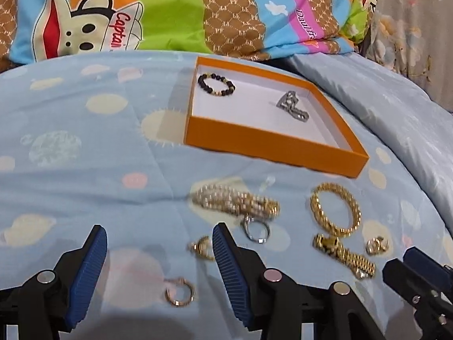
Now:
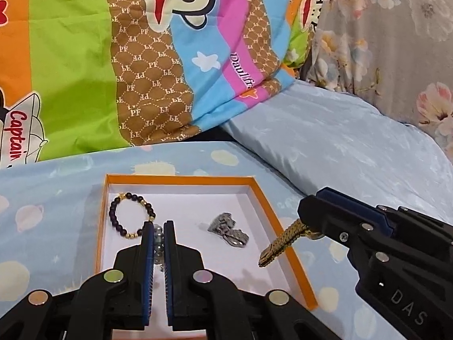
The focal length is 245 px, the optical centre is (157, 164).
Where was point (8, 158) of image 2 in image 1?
[109, 47]
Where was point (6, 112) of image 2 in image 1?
[113, 12]
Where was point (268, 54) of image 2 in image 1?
[329, 18]
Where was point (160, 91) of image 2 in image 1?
[238, 22]
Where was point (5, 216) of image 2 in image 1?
[107, 73]
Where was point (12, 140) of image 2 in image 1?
[115, 34]
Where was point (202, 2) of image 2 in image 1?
out of view
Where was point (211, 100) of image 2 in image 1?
[280, 38]
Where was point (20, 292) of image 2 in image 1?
[118, 110]
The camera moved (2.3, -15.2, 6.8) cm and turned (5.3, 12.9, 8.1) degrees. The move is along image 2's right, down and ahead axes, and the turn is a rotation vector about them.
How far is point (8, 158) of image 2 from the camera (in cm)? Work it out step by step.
In image 1: (109, 47)
Lens distortion: too large to triangulate
Estimated depth ≈ 33.7 cm
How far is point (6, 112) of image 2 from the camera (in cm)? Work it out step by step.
In image 1: (113, 12)
Lens distortion: too large to triangulate
Estimated depth ≈ 32.5 cm
